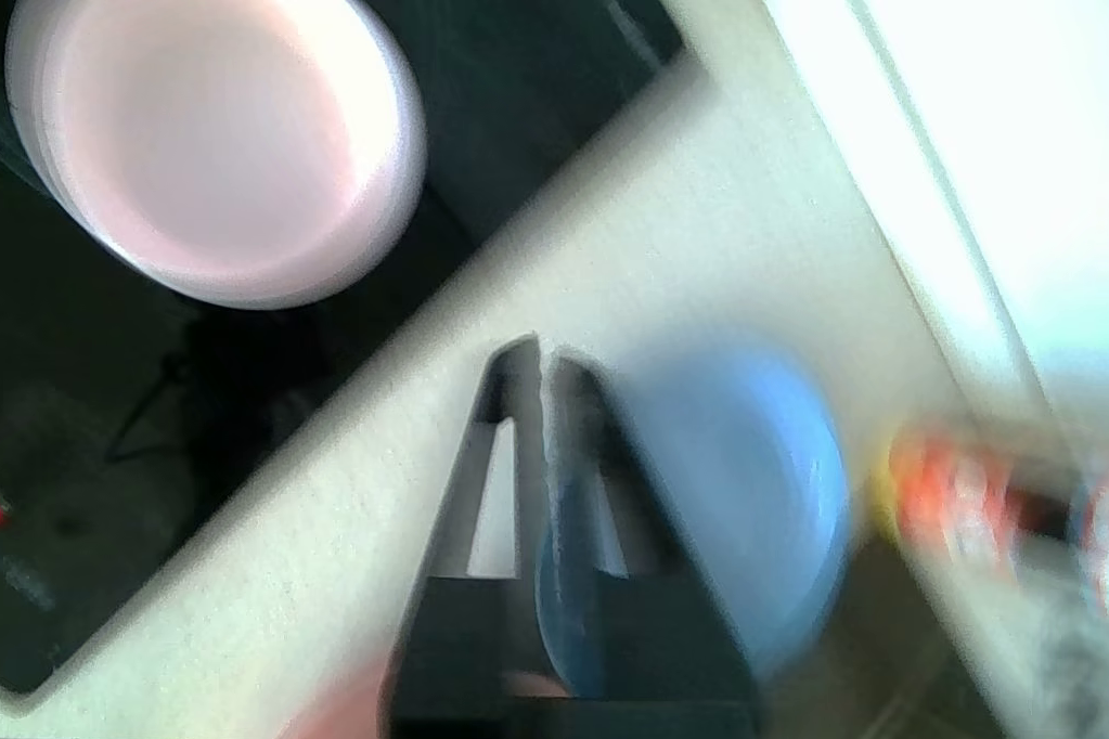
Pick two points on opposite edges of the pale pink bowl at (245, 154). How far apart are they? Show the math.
Real size ≈ 15.6 cm
Edges: (29, 154), (423, 154)
Size in the image = 423 - 29 = 394 px
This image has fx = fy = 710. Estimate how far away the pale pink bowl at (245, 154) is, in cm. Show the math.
Depth = focal length · real size / size in the image = 710 · 15.6 / 394 = 28.1 cm
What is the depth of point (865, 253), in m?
0.42
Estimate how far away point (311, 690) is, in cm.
34.5
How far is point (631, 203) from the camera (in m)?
0.36
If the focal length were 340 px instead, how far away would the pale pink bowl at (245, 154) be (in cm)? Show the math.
Depth = focal length · real size / size in the image = 340 · 15.6 / 394 = 13.5 cm
